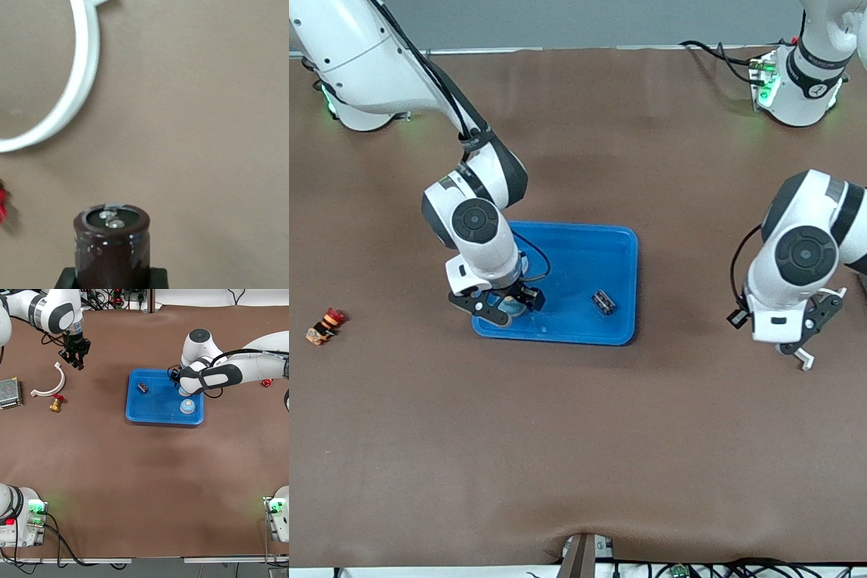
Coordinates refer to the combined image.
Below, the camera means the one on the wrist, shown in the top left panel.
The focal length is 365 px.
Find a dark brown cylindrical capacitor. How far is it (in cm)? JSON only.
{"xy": [111, 244], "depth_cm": 13.3}
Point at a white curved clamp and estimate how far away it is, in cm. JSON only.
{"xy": [41, 129], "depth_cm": 26.6}
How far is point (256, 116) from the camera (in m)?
0.255
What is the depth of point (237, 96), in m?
0.255
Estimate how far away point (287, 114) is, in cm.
25.0
